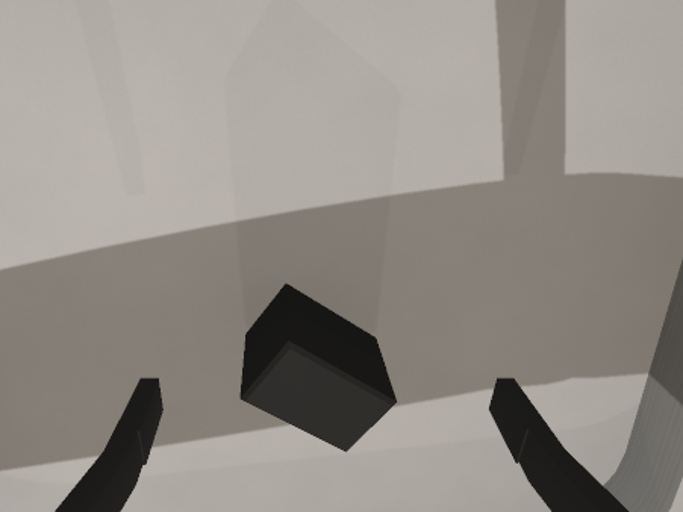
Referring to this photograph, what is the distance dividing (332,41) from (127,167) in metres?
0.071

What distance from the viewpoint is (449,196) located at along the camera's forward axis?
0.534 feet

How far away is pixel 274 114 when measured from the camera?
14.4 centimetres

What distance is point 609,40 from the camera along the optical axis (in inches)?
5.85

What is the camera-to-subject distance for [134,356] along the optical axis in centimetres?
17.4

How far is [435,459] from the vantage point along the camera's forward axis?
21.5cm

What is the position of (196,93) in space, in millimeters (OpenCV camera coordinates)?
(-42, -47, 139)

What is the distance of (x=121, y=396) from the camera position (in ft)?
0.592

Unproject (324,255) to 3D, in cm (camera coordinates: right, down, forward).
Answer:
(-0.6, 0.0, 16.6)

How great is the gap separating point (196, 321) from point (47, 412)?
0.073m

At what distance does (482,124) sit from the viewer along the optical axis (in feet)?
0.506

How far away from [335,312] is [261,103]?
7.7 centimetres

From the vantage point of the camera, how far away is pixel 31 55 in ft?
0.422
